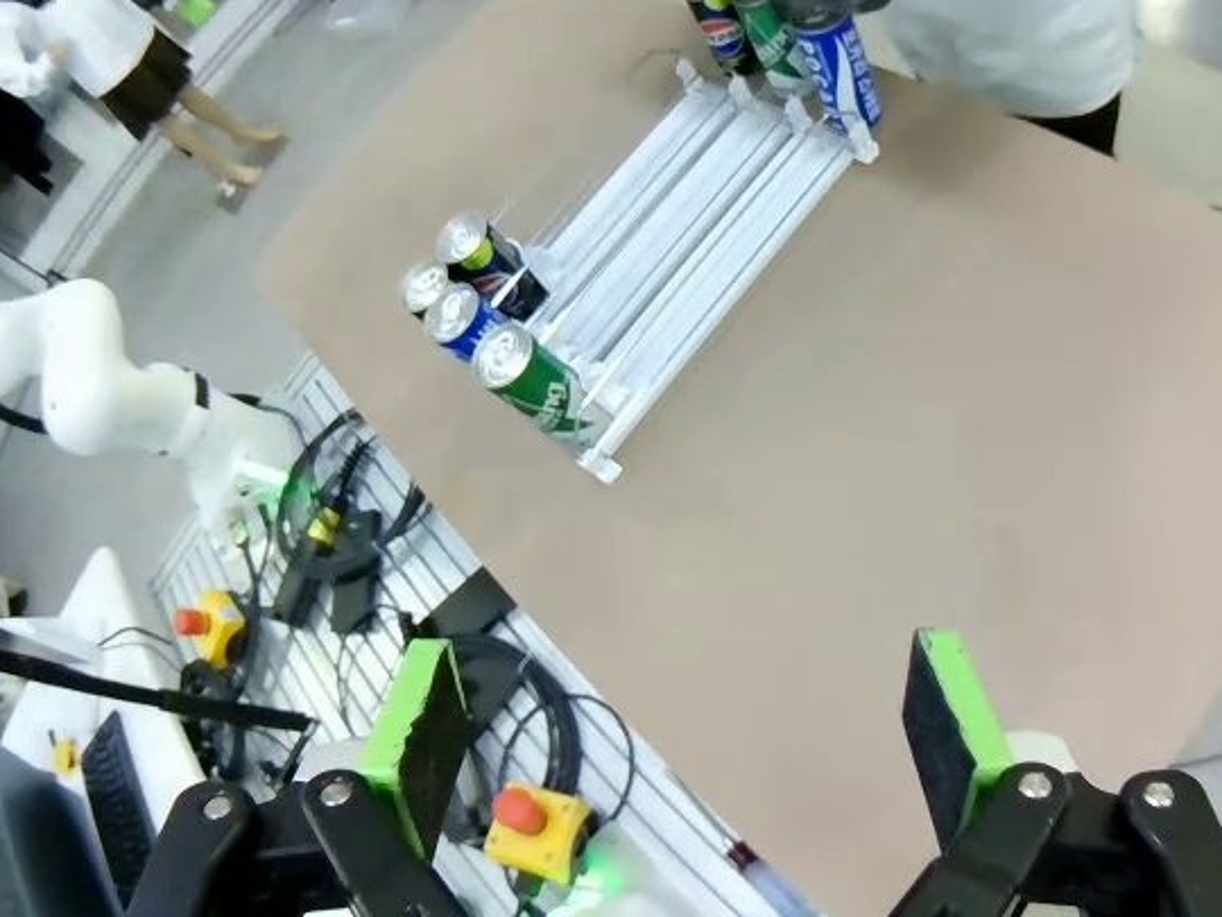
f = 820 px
If this photo were printed and then turned round through a half circle, which side would the blue can located at [829, 39] be on, right or left?
left
Horizontally in the camera view, the space between the blue can located at [829, 39] and the green can located at [512, 363] lies on which side of the green can located at [512, 363], right or left?
right
With image rows numbered from the top starting at zero, is the row number of the green can located at [512, 363] larger than that of the blue can located at [829, 39]?
yes
If this image were a map with north pointing up, which of the green can located at [512, 363] or the blue can located at [829, 39] would lie further north?
the blue can
